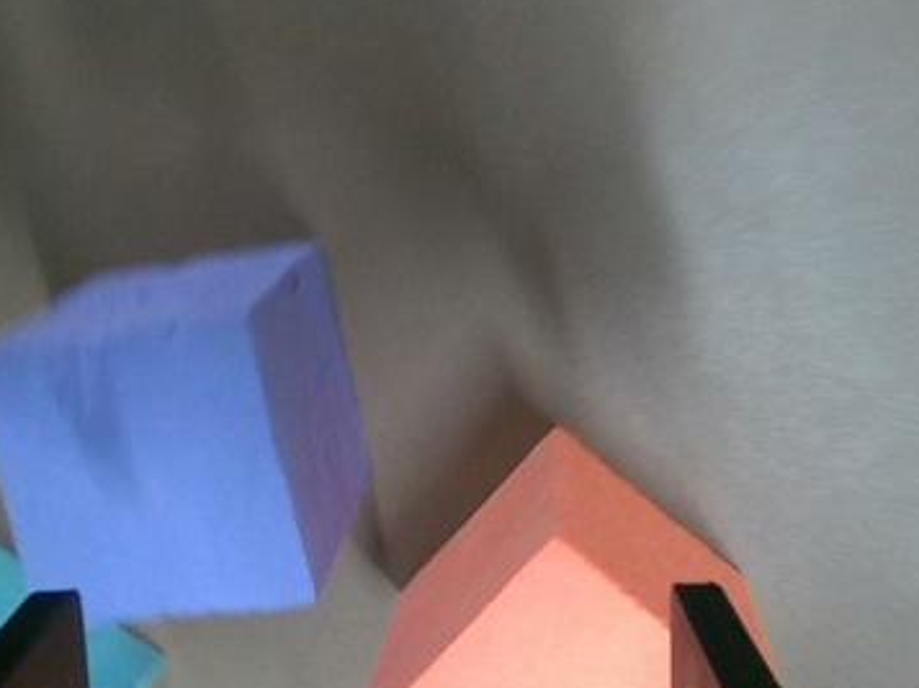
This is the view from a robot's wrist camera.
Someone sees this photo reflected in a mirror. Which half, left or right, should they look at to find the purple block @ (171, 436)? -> Right.
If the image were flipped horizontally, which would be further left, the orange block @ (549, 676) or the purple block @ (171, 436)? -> The orange block.
